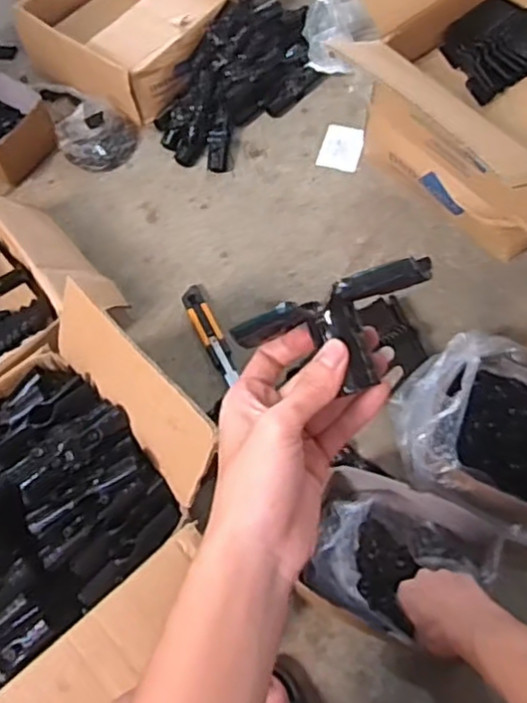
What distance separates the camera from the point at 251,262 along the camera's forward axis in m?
1.062

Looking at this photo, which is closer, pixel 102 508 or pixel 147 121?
pixel 102 508

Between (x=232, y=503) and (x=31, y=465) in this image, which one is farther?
(x=31, y=465)

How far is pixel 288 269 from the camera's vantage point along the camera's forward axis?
103.9 cm

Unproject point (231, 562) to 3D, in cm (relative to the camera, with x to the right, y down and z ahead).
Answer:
(-1.7, 11.0, 38.0)

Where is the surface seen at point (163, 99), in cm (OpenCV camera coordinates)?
(-17.1, -43.5, 114.6)

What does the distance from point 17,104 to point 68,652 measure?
923 millimetres

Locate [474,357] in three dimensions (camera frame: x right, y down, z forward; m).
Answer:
(0.252, 0.005, 0.847)

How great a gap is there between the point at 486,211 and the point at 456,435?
1.117 feet

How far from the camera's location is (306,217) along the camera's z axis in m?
1.100

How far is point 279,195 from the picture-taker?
1125mm

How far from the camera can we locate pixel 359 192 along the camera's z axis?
1121 mm

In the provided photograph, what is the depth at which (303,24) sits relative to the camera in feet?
3.894

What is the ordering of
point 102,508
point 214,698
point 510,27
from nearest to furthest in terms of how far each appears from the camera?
point 214,698 → point 102,508 → point 510,27

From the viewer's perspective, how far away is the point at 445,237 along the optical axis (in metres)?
1.097

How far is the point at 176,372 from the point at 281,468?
645 millimetres

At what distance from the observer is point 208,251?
3.570 ft

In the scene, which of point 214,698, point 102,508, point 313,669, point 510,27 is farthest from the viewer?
point 510,27

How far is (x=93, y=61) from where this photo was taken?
1.156 meters

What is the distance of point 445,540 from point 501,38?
71.3cm

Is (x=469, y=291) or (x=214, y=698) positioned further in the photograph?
(x=469, y=291)

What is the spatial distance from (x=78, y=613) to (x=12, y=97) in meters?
0.904

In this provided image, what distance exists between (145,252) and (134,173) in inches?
6.51
